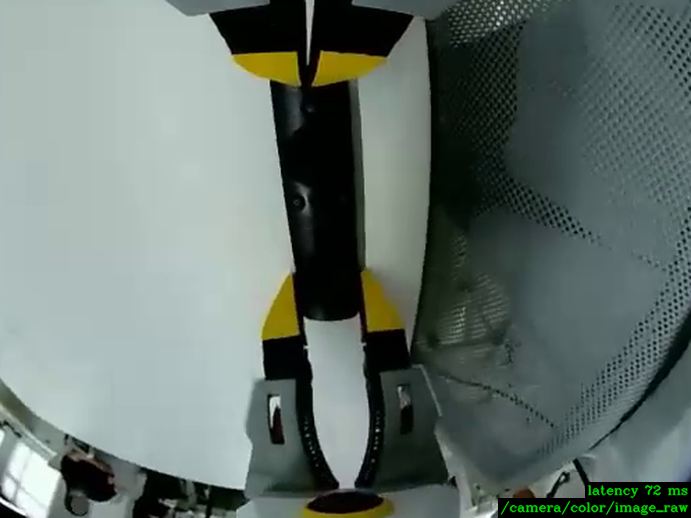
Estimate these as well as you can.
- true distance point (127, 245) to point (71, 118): 102 millimeters
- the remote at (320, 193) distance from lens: 152 millimeters
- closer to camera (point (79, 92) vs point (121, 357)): point (79, 92)
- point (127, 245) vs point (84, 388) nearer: point (127, 245)
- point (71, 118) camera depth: 111 millimeters
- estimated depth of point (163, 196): 150 millimeters
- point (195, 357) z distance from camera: 229 millimeters
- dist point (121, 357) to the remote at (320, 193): 277 millimeters
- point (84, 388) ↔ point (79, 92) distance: 427 millimeters
